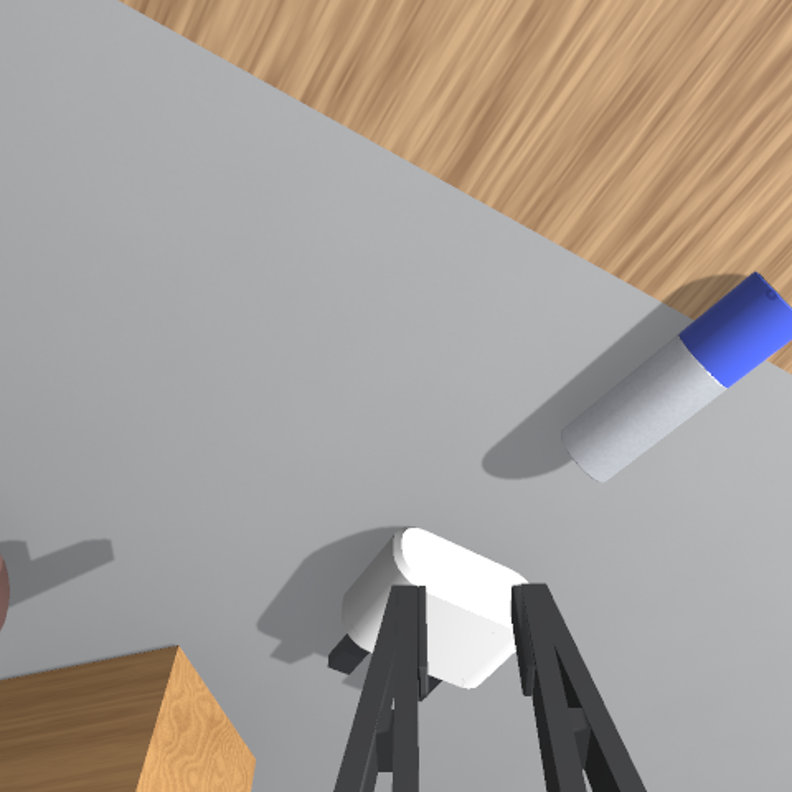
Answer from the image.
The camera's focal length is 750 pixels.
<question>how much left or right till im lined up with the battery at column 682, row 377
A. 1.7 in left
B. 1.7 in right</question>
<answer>B</answer>
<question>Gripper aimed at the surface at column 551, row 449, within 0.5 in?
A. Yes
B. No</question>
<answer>B</answer>
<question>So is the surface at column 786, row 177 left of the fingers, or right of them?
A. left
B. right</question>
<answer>B</answer>
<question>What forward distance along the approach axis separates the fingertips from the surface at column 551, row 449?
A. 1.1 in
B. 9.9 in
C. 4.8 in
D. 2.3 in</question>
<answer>D</answer>
